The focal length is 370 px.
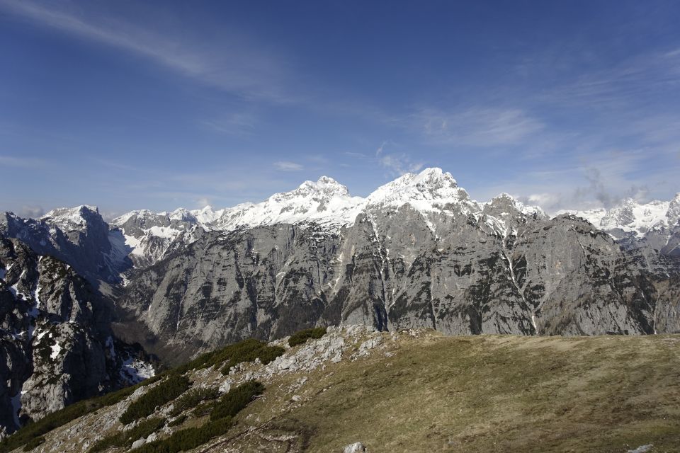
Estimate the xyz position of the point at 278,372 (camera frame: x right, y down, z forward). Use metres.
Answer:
(-6.79, 16.02, 40.31)

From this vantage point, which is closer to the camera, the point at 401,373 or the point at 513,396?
the point at 513,396

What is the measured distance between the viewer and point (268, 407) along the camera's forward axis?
105ft

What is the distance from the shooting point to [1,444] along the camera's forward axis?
2053 inches

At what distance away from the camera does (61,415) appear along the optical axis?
184ft

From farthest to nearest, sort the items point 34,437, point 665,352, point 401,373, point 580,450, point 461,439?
point 34,437 > point 401,373 > point 665,352 > point 461,439 > point 580,450

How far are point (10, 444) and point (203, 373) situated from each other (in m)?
29.8

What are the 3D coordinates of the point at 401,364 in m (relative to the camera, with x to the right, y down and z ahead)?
(5.83, 13.01, 34.59)

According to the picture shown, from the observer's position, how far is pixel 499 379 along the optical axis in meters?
27.6

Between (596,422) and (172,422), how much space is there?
106 feet

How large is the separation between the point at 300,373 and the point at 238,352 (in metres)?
15.4

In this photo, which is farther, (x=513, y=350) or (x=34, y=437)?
(x=34, y=437)

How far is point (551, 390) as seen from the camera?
79.4ft

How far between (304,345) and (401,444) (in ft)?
86.7

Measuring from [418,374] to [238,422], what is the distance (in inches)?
611

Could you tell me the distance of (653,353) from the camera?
2614cm

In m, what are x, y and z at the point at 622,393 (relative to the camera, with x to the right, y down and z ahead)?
(16.89, 9.96, 21.97)

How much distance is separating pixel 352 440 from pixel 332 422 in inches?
127

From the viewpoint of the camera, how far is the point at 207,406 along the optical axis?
3434 centimetres

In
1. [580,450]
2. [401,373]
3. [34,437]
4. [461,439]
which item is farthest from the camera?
[34,437]

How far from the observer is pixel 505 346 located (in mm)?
34156

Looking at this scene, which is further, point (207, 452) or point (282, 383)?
point (282, 383)

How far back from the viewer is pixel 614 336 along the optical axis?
30.8 metres
